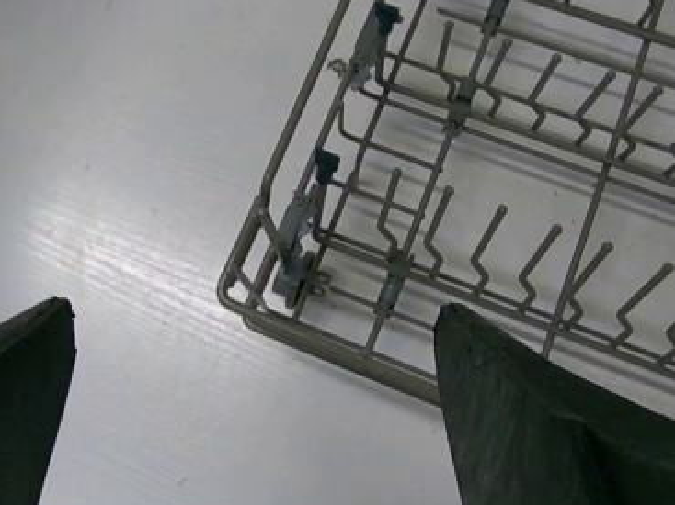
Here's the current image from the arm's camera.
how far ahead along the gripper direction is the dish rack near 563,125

0.254 m

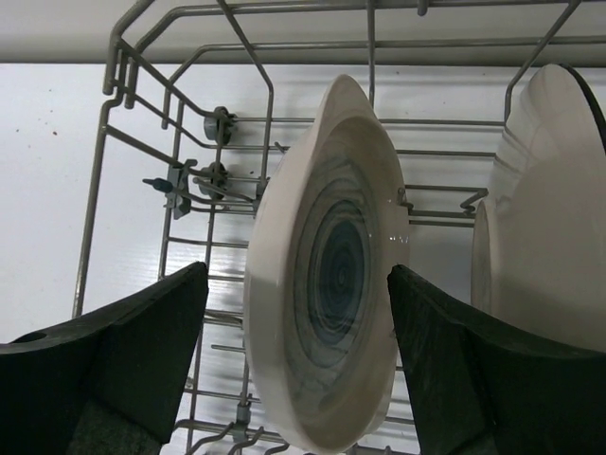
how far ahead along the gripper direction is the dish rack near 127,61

0.138 m

